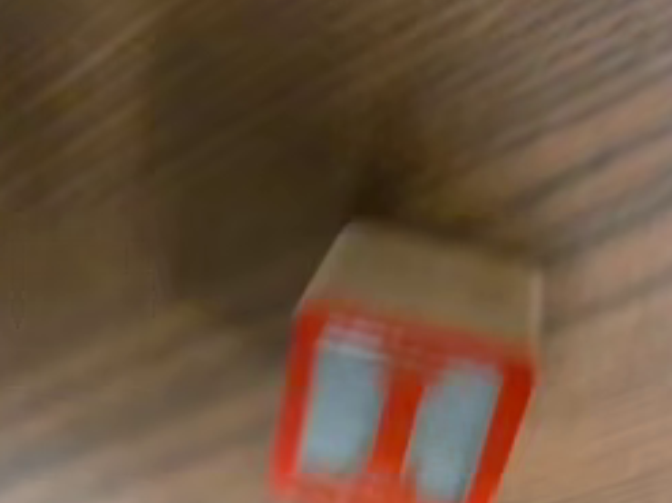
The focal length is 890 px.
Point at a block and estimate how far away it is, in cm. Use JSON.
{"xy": [417, 322], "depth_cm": 10.5}
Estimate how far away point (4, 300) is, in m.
0.150
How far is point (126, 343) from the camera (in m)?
0.149
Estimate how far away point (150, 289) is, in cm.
14.4
